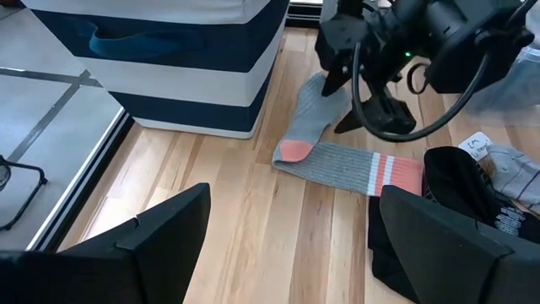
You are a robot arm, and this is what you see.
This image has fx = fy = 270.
**Question:** if the hand moves 19 inches straight ahead, does it still fall short of the sock near (357, 170)
Return a boolean.
**Answer:** False

**Question:** Is the sock near (357, 170) on the left or right of the gripper as seen in the photo?
**Answer:** Right

